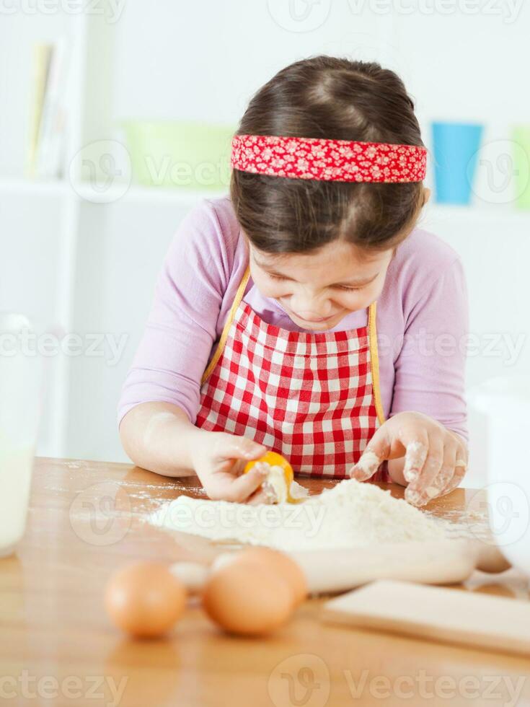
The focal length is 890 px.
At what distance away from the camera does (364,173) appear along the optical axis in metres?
0.93

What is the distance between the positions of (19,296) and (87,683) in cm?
206

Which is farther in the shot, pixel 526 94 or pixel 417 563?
pixel 526 94

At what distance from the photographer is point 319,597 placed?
24.0 inches

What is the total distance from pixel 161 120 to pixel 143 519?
1.65 meters

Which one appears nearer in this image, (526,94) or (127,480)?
(127,480)

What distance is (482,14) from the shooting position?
7.29 feet

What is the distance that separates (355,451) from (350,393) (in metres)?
0.08

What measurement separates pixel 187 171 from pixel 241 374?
0.93 meters

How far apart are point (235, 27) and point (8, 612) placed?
2041 millimetres

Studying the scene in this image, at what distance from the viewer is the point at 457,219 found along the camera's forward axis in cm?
206

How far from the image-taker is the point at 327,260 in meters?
0.95

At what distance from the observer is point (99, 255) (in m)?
2.20

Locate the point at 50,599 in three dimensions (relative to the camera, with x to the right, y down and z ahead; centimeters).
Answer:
(-14, 16, 57)

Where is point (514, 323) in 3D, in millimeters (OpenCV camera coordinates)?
(646, -77, 2301)

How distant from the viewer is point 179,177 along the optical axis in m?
2.06

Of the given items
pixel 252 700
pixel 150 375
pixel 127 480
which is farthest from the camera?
pixel 150 375

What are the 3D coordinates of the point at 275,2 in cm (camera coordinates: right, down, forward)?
(3, -92, 232)

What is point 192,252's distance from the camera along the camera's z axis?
124 centimetres

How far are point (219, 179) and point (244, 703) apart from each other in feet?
5.88

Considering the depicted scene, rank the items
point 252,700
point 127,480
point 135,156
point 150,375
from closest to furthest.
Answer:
point 252,700 → point 127,480 → point 150,375 → point 135,156

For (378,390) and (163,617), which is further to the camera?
(378,390)

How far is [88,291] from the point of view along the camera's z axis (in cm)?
219
